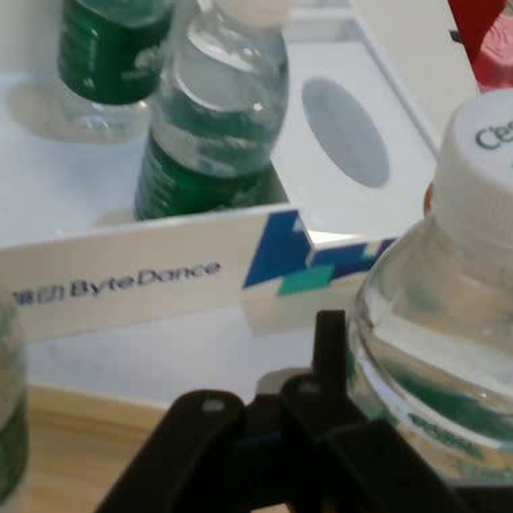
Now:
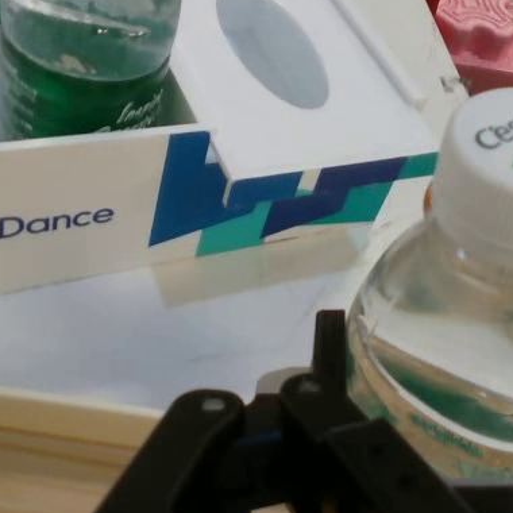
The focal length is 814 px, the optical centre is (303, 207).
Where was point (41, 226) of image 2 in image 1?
[168, 276]
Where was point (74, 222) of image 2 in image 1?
[192, 273]
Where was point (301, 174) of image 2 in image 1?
[366, 244]
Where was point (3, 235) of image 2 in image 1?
[141, 282]
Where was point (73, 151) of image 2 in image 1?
[199, 226]
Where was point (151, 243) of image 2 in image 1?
[245, 286]
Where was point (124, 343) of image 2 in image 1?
[224, 365]
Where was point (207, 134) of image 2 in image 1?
[296, 211]
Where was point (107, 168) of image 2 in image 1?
[221, 236]
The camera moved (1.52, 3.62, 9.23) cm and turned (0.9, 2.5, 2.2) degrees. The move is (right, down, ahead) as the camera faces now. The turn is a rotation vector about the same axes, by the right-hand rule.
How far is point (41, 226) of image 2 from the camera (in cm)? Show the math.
Match in image 1: (168, 276)
Lens distortion: small
With the camera's turn undone = (168, 276) rotated by (-0.9, -2.5, -2.2) degrees = (134, 295)
Parallax in x = 134 - 41 = 93 px
Pixels from centre = 134 - 303 = -169 px
Depth = (focal length * move right - pixels from centre * move ahead) / parallax = (814 * 1.52 - (-169) * 9.23) / 93 = (1237.28 - (-1559.87)) / 93 = 2797.15 / 93 = 30.1 cm
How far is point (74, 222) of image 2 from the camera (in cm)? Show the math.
Match in image 1: (192, 273)
Lens distortion: small
With the camera's turn undone = (192, 273) rotated by (-0.9, -2.5, -2.2) degrees = (158, 291)
Parallax in x = 158 - 74 = 84 px
Pixels from centre = 158 - 303 = -145 px
Depth = (focal length * move right - pixels from centre * move ahead) / parallax = (814 * 1.52 - (-145) * 9.23) / 84 = (1237.28 - (-1338.35)) / 84 = 2575.63 / 84 = 30.7 cm
